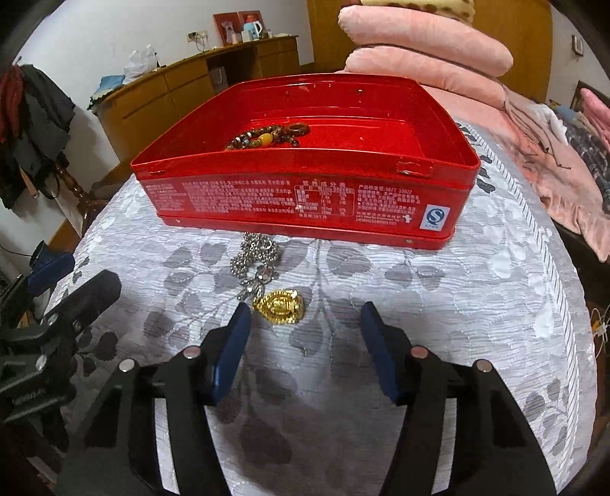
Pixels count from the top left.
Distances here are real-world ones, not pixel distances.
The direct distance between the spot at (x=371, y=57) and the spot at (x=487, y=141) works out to 26 in.
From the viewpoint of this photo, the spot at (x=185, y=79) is 45 in away.
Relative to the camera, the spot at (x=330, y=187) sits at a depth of 5 in.
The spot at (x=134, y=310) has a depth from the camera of 5 in.
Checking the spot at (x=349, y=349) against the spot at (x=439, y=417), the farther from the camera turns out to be the spot at (x=349, y=349).
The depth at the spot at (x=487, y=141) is 9 in.
